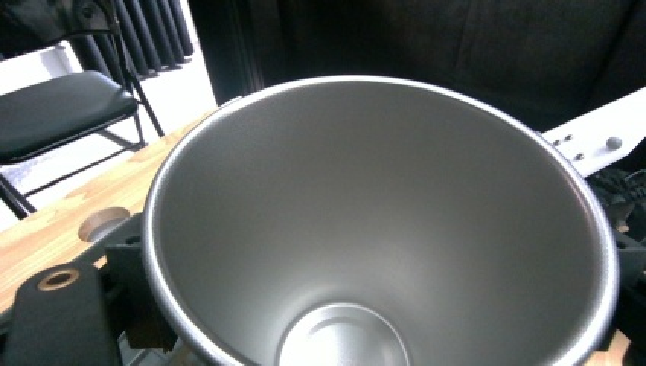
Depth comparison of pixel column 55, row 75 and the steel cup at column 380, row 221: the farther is pixel column 55, row 75.
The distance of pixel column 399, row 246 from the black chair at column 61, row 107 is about 44 inches.
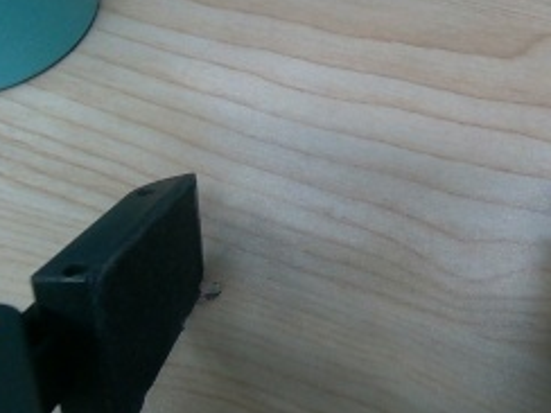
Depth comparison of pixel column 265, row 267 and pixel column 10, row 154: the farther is pixel column 10, row 154.
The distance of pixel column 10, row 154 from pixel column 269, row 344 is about 3 inches.
